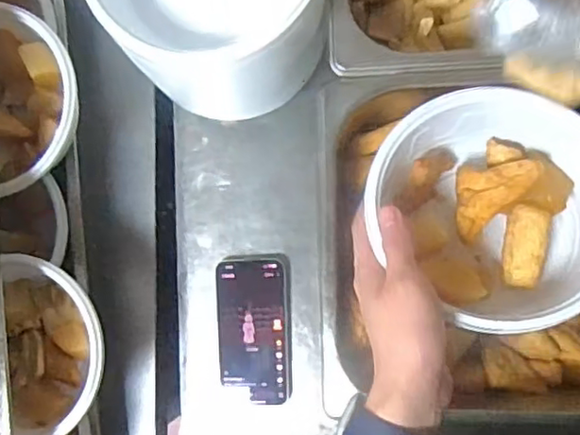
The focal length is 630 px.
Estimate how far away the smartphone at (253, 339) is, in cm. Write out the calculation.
Edge pixels: (251, 255), (256, 404)
Physical span across the view ≈ 14.7 cm
Apparent span = √((256 − 251)² + (404 − 255)²) = 149 px
Depth = focal length × physical span ÷ apparent span = 630 × 14.7 ÷ 149 = 62.2 cm
